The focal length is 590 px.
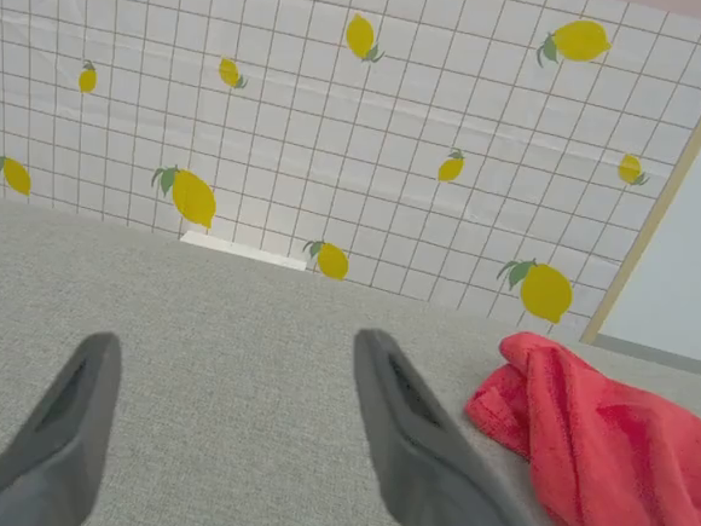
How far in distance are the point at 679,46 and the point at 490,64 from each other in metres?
0.210

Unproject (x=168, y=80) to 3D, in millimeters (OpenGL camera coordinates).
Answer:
(-260, 265, -845)

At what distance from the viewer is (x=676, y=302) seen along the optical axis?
112.8cm

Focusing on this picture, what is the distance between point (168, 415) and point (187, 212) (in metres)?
0.688

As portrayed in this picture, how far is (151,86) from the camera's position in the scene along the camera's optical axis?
0.850 meters

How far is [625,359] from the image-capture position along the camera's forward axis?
48.8 centimetres

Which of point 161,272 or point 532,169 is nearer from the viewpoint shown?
point 161,272

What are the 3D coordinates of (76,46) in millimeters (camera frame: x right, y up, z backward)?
(-395, 320, -830)

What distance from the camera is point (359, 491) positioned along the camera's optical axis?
27.1 cm

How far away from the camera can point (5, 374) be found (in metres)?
0.268

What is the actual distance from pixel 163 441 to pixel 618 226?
779 millimetres

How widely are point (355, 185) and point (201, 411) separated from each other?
0.643m

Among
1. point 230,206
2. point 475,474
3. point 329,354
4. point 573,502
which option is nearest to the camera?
point 475,474

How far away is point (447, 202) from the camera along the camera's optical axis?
2.935 feet

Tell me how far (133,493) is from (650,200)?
2.685 ft

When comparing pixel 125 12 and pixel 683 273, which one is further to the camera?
pixel 683 273

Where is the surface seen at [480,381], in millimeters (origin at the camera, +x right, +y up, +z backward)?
(77, -72, -384)

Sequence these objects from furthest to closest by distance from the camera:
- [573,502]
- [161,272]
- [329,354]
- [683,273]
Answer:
[683,273] → [161,272] → [329,354] → [573,502]

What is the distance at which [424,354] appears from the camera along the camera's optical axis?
1.296 ft

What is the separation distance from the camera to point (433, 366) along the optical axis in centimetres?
38.3

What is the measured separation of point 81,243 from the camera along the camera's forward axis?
0.413 m

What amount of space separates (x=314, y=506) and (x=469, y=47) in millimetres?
695

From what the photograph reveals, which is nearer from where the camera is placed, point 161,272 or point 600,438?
point 600,438
